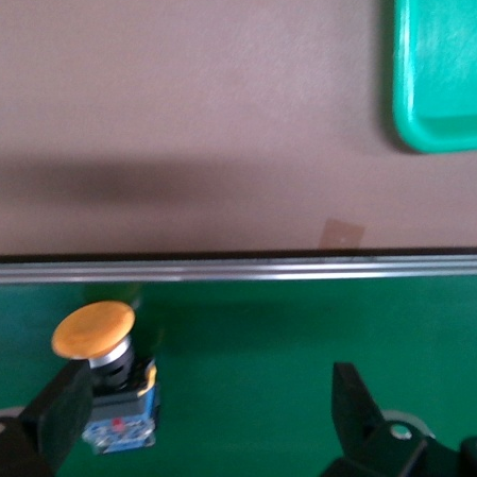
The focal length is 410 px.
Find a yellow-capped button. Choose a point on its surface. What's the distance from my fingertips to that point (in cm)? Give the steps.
Where the fingertips would meet: pixel (215, 373), depth ≈ 16.4 cm
Yellow-capped button: pixel (97, 327), depth ≈ 21.7 cm
Forward = object depth − fingertip depth = 21.7 − 16.4 = 5.3 cm
Right of the fingertips ≈ -6.6 cm
Down from the fingertips ≈ -0.5 cm
Total distance = √(forward² + right² + down²) = √(5.3² + (-6.6)² + (-0.5)²) = 8.5 cm
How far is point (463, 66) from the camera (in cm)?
26.7
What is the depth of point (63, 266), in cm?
23.8
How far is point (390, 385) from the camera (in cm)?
24.8
